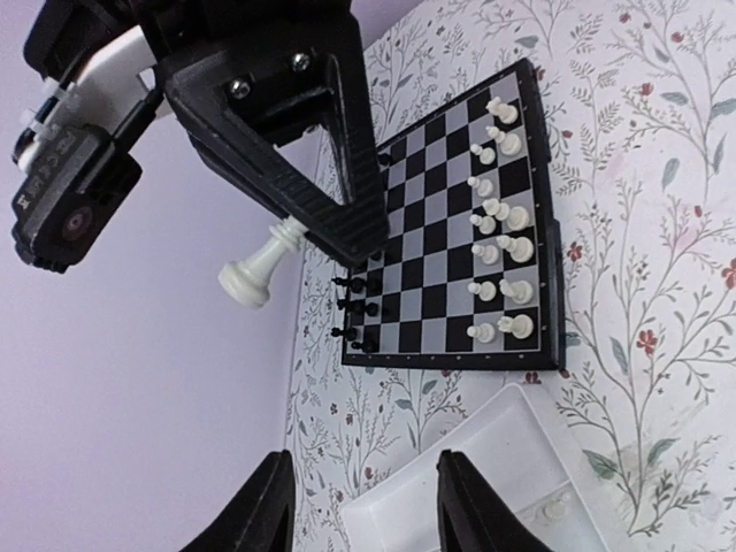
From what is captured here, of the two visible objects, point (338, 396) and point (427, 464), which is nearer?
point (427, 464)

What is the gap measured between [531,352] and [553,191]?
0.130 m

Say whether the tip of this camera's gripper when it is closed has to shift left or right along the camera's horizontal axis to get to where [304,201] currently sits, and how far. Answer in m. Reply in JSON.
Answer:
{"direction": "left", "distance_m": 0.018}

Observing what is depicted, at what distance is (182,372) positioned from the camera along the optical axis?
0.548 metres

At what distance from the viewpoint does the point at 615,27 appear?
246mm

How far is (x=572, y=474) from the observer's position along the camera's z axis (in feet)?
0.665

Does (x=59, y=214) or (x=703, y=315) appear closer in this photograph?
(x=59, y=214)

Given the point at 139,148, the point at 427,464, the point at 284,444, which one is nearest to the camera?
the point at 427,464

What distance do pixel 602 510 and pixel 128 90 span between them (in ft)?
1.098

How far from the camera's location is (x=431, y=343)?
13.84 inches

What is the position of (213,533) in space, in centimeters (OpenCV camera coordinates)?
(-2.8, 4.8, 5.7)

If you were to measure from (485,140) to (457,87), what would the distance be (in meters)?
0.115

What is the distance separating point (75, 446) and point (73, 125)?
0.556 metres

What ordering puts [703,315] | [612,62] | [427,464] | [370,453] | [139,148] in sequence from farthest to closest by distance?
[139,148]
[370,453]
[427,464]
[612,62]
[703,315]

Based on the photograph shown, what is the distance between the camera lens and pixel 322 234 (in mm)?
117

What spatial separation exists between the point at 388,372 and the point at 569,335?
8.38 inches

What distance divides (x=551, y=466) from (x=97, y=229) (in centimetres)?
30.8

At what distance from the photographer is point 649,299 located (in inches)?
8.30

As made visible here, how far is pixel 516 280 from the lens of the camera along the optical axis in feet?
0.944

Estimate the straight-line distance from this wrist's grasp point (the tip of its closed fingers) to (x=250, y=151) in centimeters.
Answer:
9.5

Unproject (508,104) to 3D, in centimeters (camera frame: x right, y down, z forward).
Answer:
(13.2, -15.3, 32.2)

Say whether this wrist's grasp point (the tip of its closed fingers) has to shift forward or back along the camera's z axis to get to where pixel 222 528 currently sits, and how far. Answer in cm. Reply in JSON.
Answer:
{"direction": "back", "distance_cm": 3.5}

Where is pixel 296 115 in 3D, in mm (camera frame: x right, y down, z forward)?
(-25, -56, 134)

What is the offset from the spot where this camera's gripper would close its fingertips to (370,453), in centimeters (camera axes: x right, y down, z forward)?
(0.6, 15.6, 31.9)

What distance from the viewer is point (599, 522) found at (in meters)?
0.179

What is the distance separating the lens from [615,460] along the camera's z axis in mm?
203

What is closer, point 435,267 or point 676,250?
point 676,250
